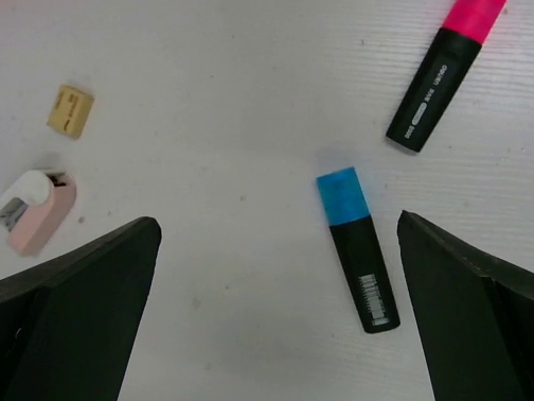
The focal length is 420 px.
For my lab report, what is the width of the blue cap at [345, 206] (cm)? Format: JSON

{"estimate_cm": 2.5}

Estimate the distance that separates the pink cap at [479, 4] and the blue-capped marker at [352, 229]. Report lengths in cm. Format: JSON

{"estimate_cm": 15.0}

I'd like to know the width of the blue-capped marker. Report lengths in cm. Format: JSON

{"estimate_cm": 2.6}

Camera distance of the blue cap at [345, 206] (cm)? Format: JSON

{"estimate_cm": 25.8}

